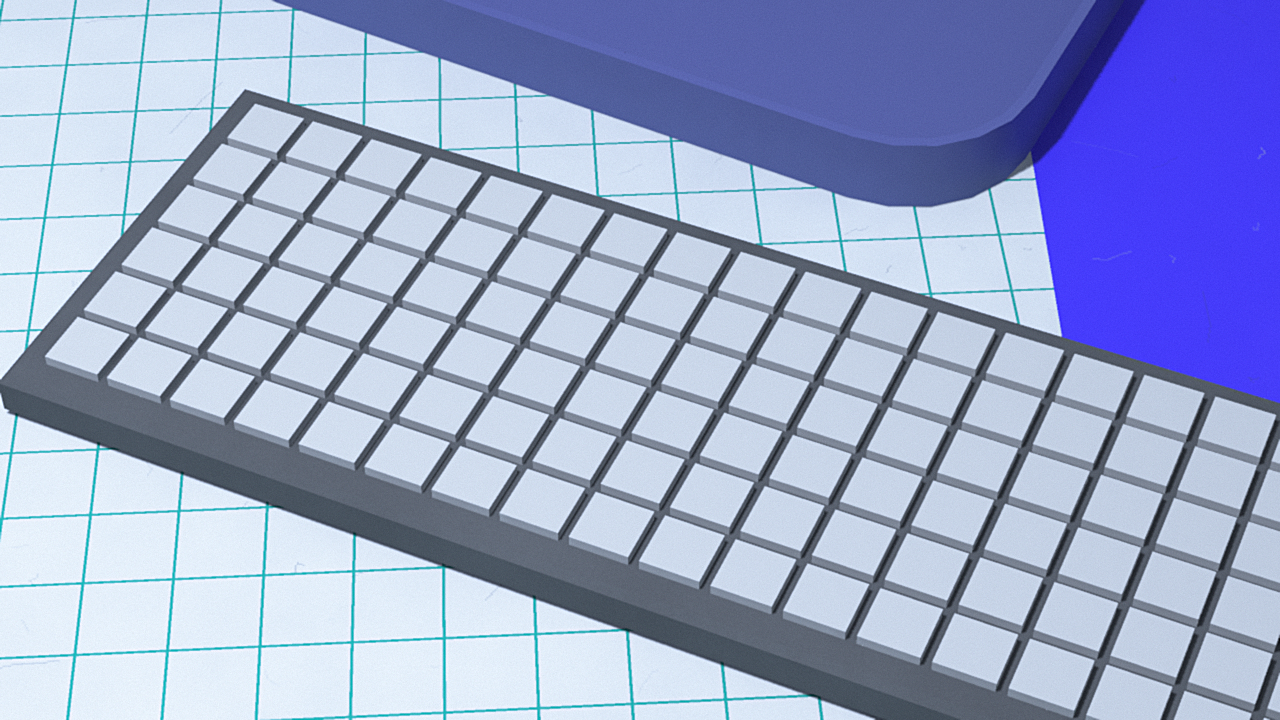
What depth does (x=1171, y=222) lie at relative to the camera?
0.762 metres

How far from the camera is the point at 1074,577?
0.650 meters

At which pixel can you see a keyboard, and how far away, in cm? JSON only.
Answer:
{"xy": [681, 431], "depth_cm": 68.4}

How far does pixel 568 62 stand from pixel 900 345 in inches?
5.83

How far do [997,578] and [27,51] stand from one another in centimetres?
35.3

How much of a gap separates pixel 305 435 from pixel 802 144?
6.89 inches

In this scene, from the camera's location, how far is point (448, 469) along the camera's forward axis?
0.675 metres

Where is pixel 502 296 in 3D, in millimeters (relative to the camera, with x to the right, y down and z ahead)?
(-37, -17, 718)

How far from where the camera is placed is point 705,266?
2.381ft

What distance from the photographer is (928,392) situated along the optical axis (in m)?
0.693

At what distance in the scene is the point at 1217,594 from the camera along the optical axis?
2.134 ft

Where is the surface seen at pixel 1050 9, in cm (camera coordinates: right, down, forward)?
(12.7, -10.8, 82.4)

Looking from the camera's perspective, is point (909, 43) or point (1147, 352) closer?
point (1147, 352)

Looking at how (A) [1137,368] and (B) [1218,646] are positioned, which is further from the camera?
(A) [1137,368]

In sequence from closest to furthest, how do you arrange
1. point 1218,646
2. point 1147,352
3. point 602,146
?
point 1218,646 < point 1147,352 < point 602,146

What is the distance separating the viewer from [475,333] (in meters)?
0.708

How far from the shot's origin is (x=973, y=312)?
71.8cm

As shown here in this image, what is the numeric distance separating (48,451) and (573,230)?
0.153 m
